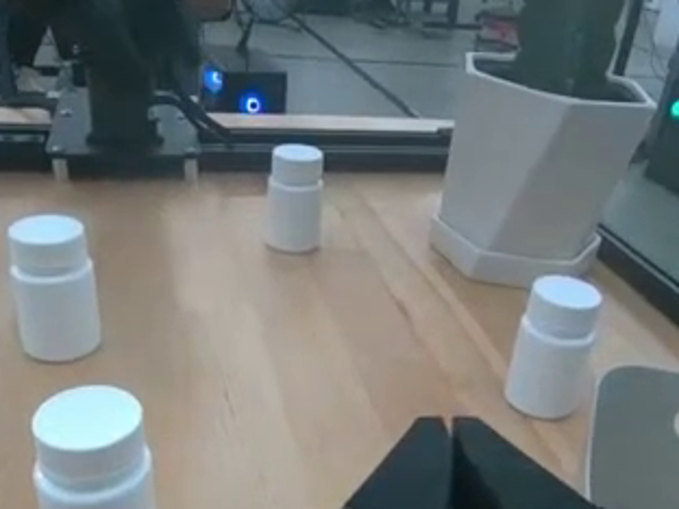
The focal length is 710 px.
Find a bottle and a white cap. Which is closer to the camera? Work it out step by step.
Bottle: at (94, 462), depth ≈ 23.4 cm
White cap: at (564, 301), depth ≈ 36.1 cm
Compare the depths: 23.4 < 36.1
Answer: bottle
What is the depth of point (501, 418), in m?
0.386
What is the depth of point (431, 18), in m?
4.497
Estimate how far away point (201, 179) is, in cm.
63.2
